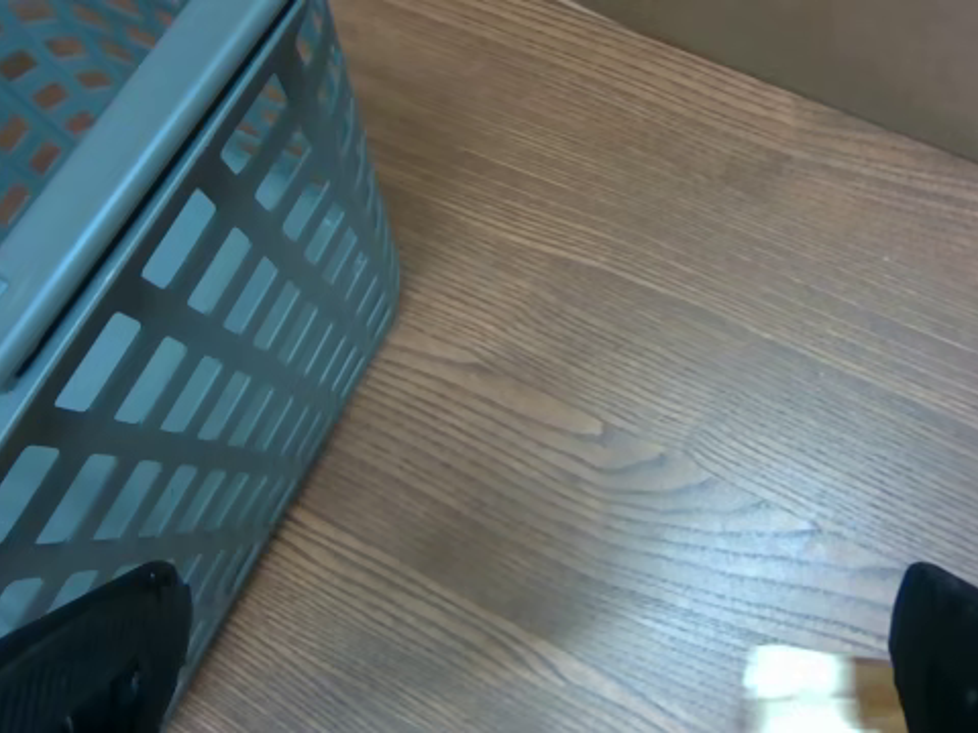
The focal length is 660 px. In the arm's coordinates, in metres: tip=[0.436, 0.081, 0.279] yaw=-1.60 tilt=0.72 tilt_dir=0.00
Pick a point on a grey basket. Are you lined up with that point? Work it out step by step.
Grey basket: at (129, 375)
Where the gripper would land if lowered vertically: (541, 563)
Offset right in the picture ~ -0.102 m
Offset up in the picture ~ 0.048 m
Picture right, in the arm's axes = (cos(yaw), sin(yaw)) = (cos(-1.60), sin(-1.60)) = (-0.029, -1.000)
Picture up, in the arm's axes = (-sin(yaw), cos(yaw)) = (1.000, -0.029)
Move = offset right * picture right + offset up * picture up = -0.102 * (-0.029, -1.000) + 0.048 * (1.000, -0.029) = (0.051, 0.101) m
Target = tip + move = (0.436, 0.081) + (0.051, 0.101) = (0.487, 0.182) m
Length of the move = sqrt(0.051**2 + 0.101**2) = 0.113 m
Lined up (within 0.02 m)? 0.113 >= 0.02, so no
